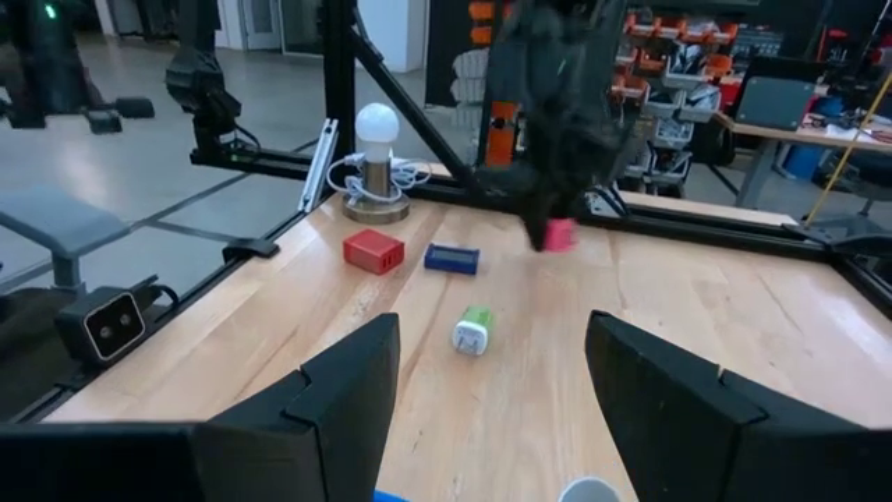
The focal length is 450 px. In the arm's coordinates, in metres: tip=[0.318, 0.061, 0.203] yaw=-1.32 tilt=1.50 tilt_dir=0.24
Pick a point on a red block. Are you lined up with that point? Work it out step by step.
Red block: pixel (372, 250)
Where the gripper would land if it went straight down: below the picture
Offset right in the picture ~ -0.085 m
Offset up in the picture ~ 0.368 m
Picture right, in the arm's axes = (cos(yaw), sin(yaw)) = (cos(-1.32), sin(-1.32)) = (0.248, -0.969)
Picture up, in the arm's axes = (-sin(yaw), cos(yaw)) = (0.969, 0.248)
Move = offset right * picture right + offset up * picture up = -0.085 * (0.248, -0.969) + 0.368 * (0.969, 0.248) = (0.336, 0.174) m
Target = tip + move = (0.318, 0.061) + (0.336, 0.174) = (0.654, 0.235) m
Distance to move = sqrt(0.336**2 + 0.174**2) = 0.378 m
Lined up (within 0.02 m)? 0.378 >= 0.02, so no
